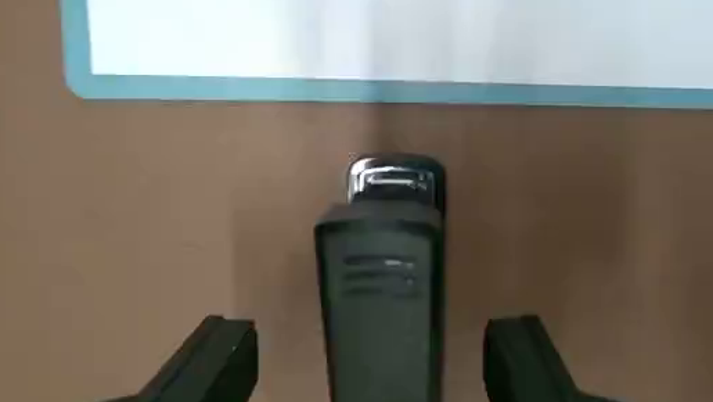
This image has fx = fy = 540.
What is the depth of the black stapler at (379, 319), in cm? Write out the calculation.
Real span ≈ 3.4 cm
Edges: (323, 319), (443, 319)
Apparent span = 443 - 323 = 120 px
Distance from the camera = focal length × real span / apparent span = 540 × 3.4 / 120 = 15.3 cm
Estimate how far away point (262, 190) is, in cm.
22.1
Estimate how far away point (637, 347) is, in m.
0.23
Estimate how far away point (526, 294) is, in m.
0.22
